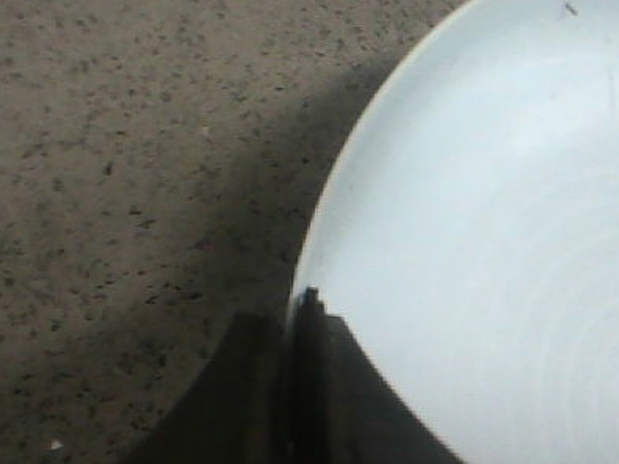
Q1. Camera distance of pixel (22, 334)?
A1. 18.3 cm

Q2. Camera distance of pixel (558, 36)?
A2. 17.4 cm

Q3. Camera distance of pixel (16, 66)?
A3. 20.3 cm

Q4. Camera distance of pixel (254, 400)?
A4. 9.2 cm

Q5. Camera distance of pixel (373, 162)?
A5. 16.0 cm

